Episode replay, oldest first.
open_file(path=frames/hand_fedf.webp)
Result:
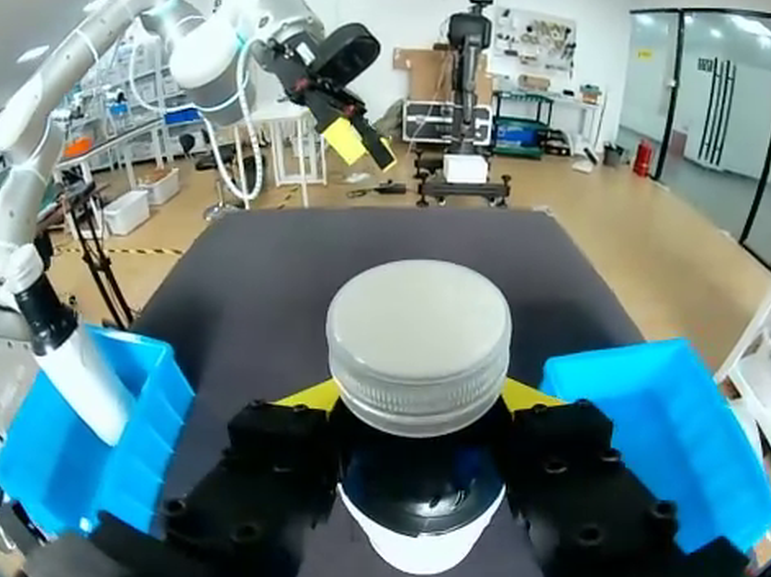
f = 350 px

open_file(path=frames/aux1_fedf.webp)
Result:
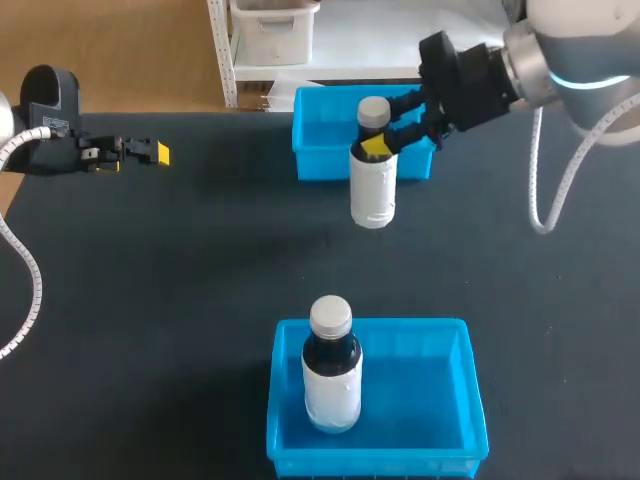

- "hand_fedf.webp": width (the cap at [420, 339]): 0.041 m
